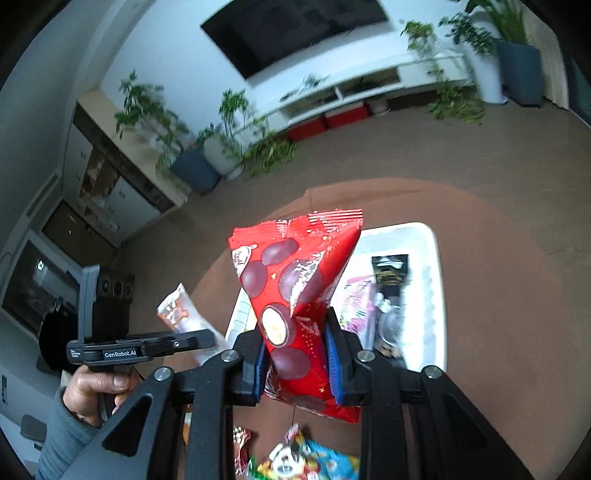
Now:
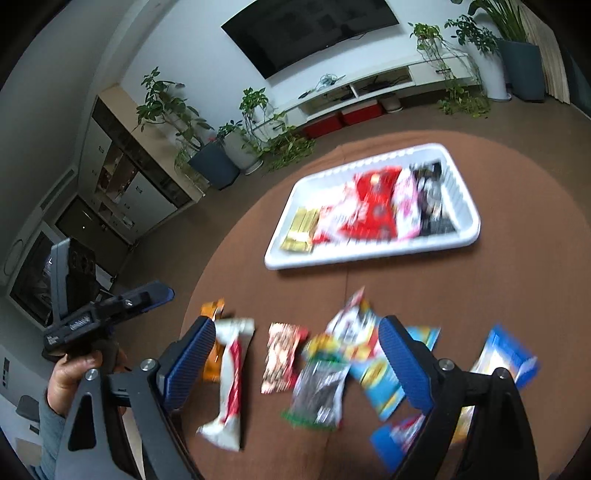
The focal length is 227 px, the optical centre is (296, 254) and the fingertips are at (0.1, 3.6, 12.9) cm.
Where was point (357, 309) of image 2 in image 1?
[291, 447]
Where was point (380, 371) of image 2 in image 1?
out of view
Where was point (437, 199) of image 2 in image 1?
[396, 333]
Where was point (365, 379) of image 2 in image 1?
out of view
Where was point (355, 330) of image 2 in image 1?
[290, 465]
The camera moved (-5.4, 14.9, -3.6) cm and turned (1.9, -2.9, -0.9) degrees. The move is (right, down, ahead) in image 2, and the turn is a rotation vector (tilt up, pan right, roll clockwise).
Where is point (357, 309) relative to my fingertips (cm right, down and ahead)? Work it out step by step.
In image 1: (291, 447)
Lens distortion: too large to triangulate
Depth ≈ 19.9 cm
Right of the camera ≈ 5.6 cm
Down from the camera ≈ 5.1 cm
From the fingertips = (right, down, depth) - fingertips = (5.6, 5.1, 19.9) - (0.1, 3.6, 12.9) = (5.5, 1.5, 7.0) cm
Between the fingers? no
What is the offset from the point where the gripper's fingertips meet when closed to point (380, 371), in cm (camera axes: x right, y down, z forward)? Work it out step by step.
In image 1: out of view, so can't triangulate
Depth ≈ 15.6 cm
Right of the camera ≈ 6.7 cm
Down from the camera ≈ 9.4 cm
From the fingertips = (right, down, depth) - fingertips = (6.7, 9.4, 15.6) - (0.1, 3.6, 12.9) = (6.6, 5.8, 2.7) cm
Between the fingers? no
